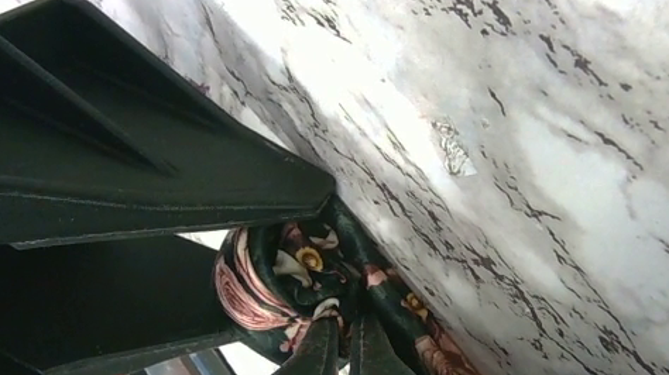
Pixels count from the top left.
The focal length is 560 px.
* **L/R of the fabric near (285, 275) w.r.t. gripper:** Left
